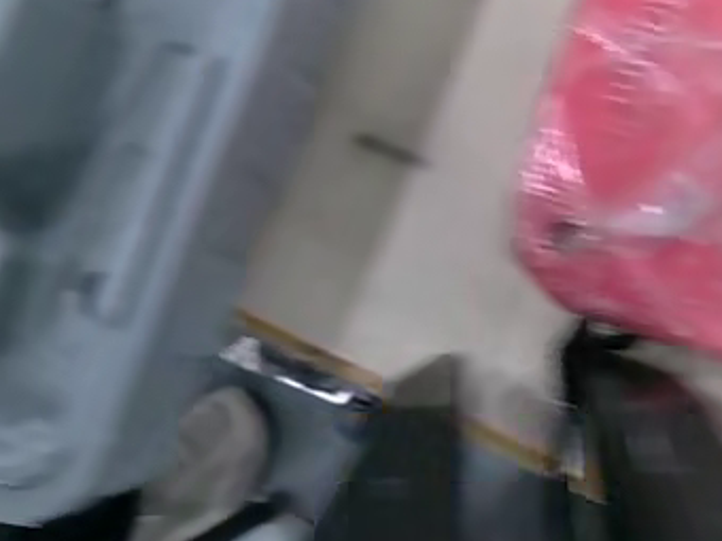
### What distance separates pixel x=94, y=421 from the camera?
10.0 centimetres

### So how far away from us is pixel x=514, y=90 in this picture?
10.0 centimetres

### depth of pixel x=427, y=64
10.4 centimetres

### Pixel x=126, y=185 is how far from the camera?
11.5 centimetres

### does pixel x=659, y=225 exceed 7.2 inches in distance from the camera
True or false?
false

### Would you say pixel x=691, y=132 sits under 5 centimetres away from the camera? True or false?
false

